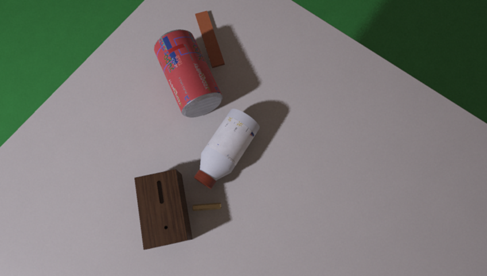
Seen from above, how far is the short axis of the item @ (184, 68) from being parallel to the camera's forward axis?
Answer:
Approximately 65 deg.
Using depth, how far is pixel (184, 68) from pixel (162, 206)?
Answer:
Approximately 19.6 cm.
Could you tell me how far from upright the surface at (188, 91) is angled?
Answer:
Approximately 69 deg.
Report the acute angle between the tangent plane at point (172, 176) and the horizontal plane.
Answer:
Approximately 0 deg.
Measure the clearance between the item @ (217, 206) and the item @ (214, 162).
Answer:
Approximately 2.4 cm.
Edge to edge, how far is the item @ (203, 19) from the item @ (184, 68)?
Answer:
Approximately 1.7 cm.
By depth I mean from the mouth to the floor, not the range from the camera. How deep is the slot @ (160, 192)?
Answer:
Approximately 0.4 cm.
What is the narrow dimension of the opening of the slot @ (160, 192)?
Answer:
Approximately 0.6 cm.
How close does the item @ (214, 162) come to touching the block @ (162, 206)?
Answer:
Approximately 2.0 cm.
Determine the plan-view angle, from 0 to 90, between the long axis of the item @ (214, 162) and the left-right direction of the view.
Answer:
Approximately 58 deg.
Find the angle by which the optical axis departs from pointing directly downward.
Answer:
Approximately 16 deg.
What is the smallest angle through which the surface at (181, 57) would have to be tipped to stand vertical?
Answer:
Approximately 89 deg.
